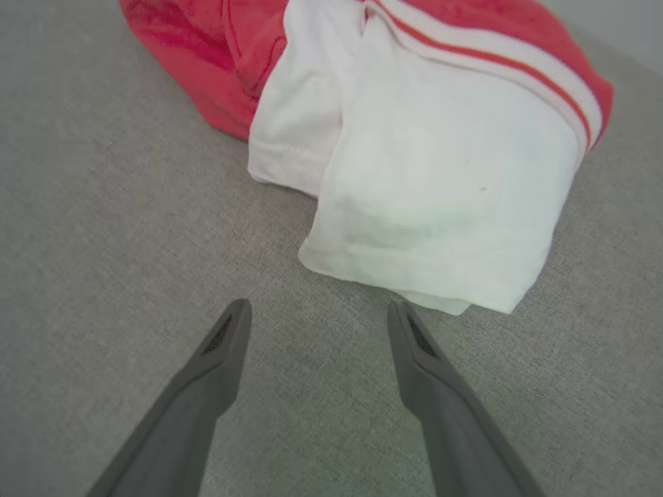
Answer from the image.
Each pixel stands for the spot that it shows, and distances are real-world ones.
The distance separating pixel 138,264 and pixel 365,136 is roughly 5 inches.
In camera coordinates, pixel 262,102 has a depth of 6 inches.
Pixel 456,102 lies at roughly 6 inches from the camera.
